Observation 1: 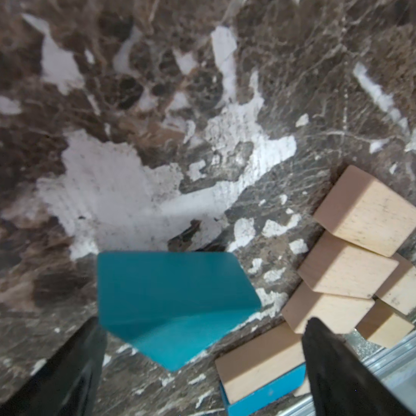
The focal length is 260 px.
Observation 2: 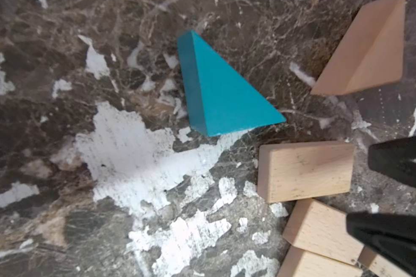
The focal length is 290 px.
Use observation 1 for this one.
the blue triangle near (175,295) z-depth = 86 mm
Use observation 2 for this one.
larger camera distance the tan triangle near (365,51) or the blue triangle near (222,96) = the tan triangle
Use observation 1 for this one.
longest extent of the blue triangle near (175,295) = 54 mm
